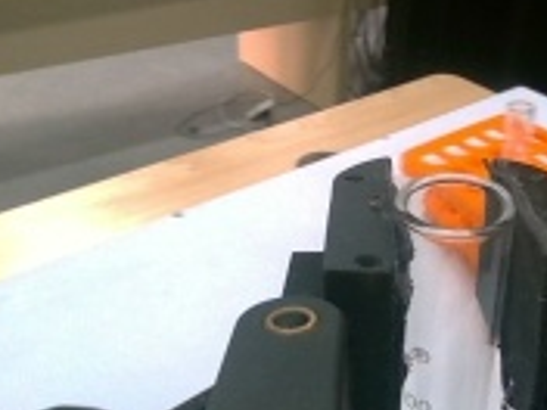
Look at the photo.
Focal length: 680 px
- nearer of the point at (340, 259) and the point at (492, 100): point at (340, 259)
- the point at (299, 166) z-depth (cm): 58
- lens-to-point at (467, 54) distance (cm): 148
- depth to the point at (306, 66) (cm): 212
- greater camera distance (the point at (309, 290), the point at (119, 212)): point at (119, 212)
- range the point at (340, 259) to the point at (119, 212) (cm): 46
